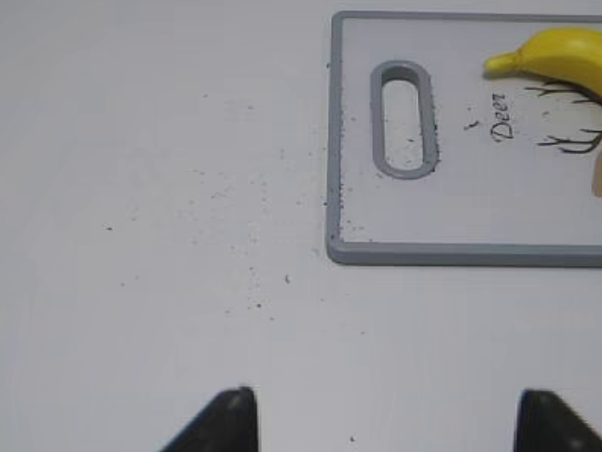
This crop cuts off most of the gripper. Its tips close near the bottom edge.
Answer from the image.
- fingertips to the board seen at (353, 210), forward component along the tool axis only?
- The board seen at (353, 210) is 30.9 cm ahead.
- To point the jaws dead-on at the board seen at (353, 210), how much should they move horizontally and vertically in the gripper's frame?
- Go 1.6 cm to the left and 5.8 cm down.
